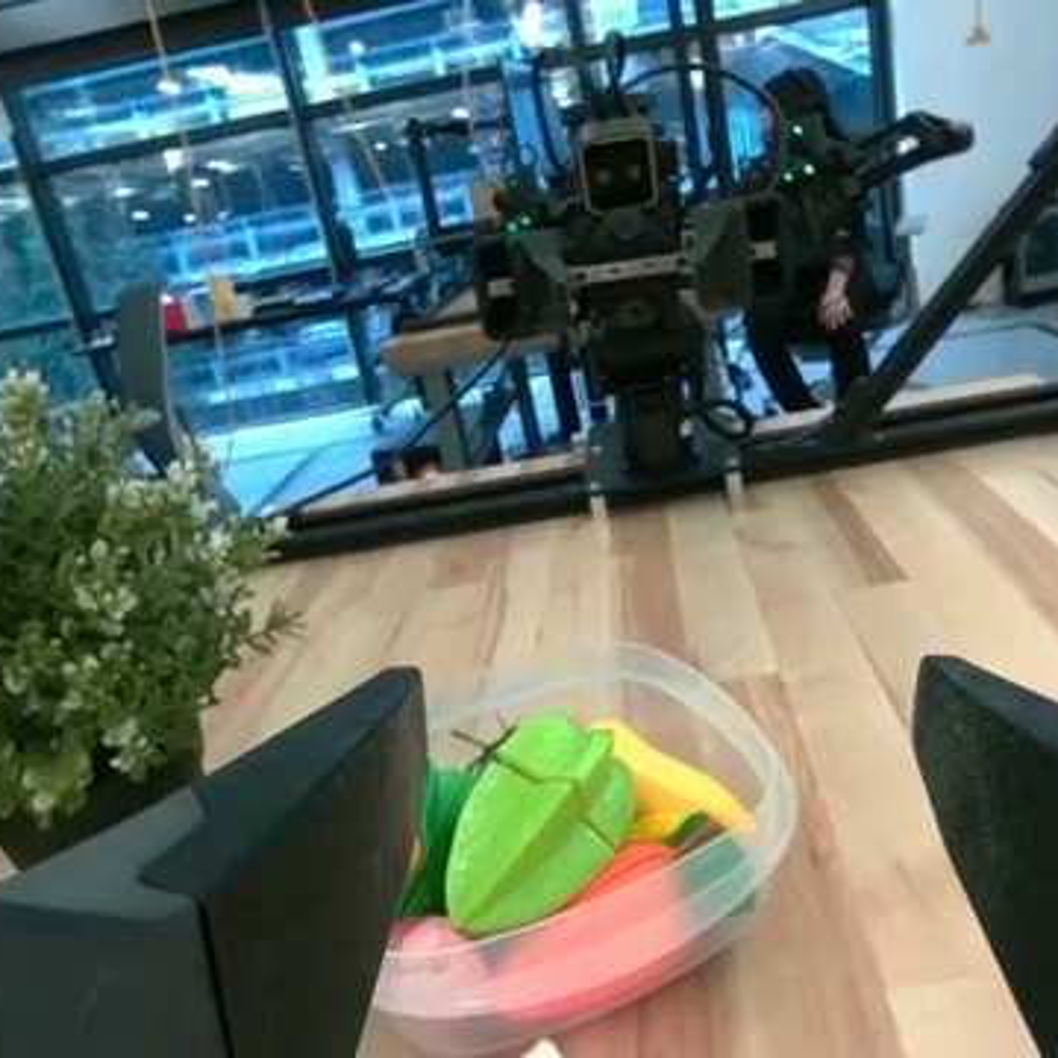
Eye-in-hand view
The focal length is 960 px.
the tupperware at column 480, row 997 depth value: 27.9 cm
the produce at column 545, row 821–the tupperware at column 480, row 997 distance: 5.3 cm
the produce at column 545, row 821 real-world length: 7.0 cm
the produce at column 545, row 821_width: 4.9 cm
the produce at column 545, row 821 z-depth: 29.6 cm
